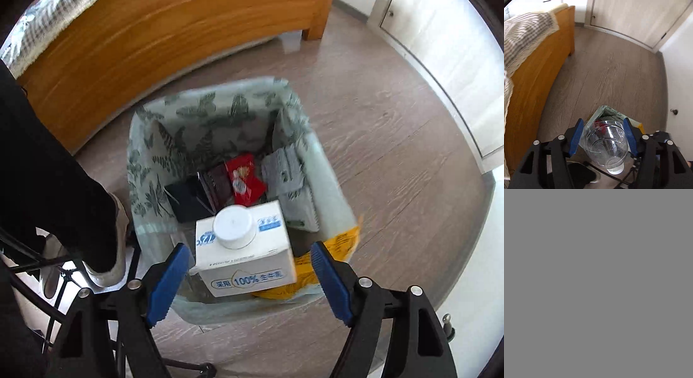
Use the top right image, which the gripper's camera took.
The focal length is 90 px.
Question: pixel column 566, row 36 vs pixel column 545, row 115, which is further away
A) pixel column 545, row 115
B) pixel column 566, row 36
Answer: A) pixel column 545, row 115

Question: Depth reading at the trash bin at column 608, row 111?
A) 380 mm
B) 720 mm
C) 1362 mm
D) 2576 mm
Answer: A) 380 mm

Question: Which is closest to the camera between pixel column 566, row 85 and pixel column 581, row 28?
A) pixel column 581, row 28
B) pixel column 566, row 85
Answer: B) pixel column 566, row 85

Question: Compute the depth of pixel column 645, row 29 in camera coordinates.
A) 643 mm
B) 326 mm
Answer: A) 643 mm

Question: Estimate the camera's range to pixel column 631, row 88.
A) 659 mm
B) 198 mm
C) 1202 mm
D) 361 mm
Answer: A) 659 mm

